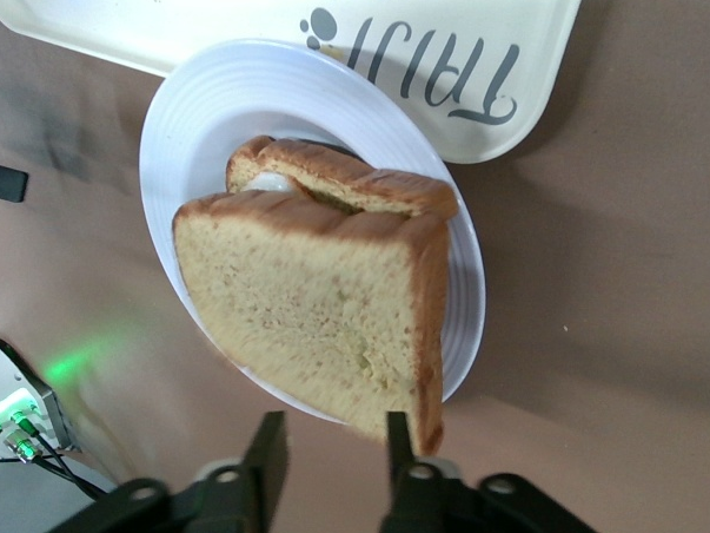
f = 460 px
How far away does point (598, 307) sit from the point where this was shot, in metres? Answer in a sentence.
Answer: Point (598, 307) lies at roughly 0.201 metres from the camera.
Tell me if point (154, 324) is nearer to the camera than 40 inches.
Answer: yes
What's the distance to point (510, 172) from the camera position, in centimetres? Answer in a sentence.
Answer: The estimated depth of point (510, 172) from the camera is 19.5 centimetres.
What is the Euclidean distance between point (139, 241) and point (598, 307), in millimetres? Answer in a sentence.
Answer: In the real scene, point (139, 241) and point (598, 307) are separated by 335 millimetres, point to point.
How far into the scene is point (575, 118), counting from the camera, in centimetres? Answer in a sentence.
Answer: The depth of point (575, 118) is 17.3 centimetres.
